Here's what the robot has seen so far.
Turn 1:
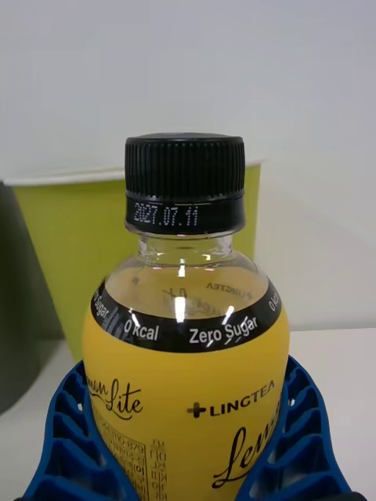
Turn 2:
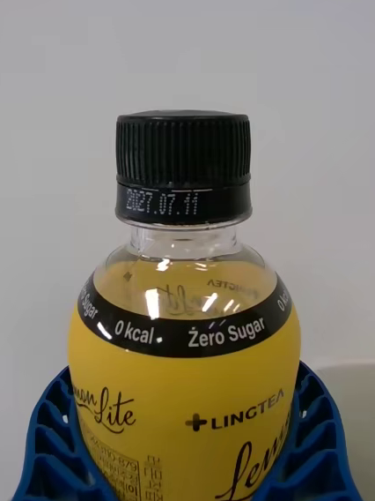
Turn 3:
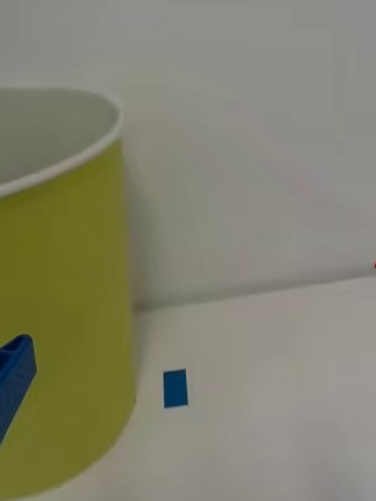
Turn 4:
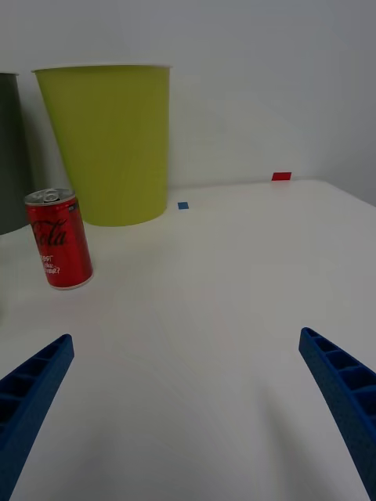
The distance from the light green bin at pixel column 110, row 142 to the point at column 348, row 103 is fifty-one centimetres.
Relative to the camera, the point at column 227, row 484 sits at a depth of eighteen centimetres.
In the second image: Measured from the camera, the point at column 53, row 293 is thirty-seven centimetres away.
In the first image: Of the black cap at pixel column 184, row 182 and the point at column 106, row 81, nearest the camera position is the black cap at pixel column 184, row 182.
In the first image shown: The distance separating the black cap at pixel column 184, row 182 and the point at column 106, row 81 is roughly twenty-seven centimetres.
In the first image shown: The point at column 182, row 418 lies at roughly eleven centimetres from the camera.
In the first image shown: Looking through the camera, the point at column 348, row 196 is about thirty-five centimetres away.
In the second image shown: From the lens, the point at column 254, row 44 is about thirty-two centimetres away.
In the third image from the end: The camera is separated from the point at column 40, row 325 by thirty-eight centimetres.
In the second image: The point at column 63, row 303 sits thirty-seven centimetres from the camera.
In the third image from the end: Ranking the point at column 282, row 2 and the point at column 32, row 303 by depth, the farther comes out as the point at column 32, row 303.
